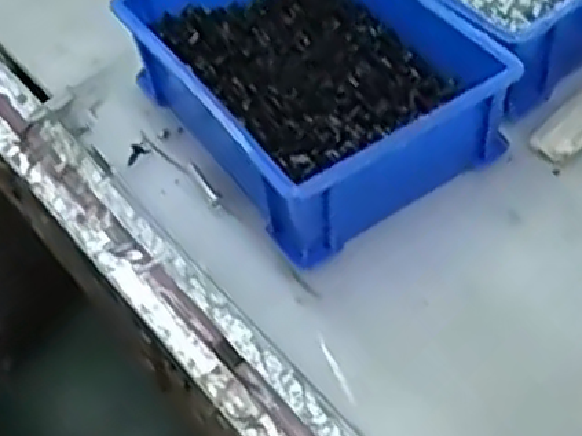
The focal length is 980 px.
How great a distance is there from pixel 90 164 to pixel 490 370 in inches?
10.07

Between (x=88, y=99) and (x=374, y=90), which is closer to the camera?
(x=374, y=90)

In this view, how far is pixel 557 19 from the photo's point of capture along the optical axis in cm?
51.7

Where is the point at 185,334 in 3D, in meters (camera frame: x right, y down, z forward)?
(-0.052, 0.057, 0.480)

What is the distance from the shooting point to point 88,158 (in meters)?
0.566

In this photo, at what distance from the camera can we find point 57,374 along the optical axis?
133.7 cm

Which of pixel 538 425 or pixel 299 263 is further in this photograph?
pixel 299 263

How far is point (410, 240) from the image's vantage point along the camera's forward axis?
50.5 centimetres

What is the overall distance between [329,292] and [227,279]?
0.054 m

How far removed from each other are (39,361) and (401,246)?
0.950 metres

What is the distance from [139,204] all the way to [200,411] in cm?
12.1

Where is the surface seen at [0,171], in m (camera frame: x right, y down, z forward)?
(-0.176, -0.028, 0.590)

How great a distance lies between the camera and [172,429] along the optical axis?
128.6 centimetres

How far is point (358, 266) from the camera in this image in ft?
1.635

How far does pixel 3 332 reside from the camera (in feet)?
4.462

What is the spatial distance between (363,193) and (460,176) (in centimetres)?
6.8

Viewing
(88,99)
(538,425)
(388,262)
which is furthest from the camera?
(88,99)

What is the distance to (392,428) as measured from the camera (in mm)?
441

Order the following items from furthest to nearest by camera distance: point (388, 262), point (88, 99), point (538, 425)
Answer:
point (88, 99), point (388, 262), point (538, 425)

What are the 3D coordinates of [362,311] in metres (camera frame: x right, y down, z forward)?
(0.035, 0.046, 0.481)

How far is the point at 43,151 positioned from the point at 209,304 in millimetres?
153

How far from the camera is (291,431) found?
17.36 inches
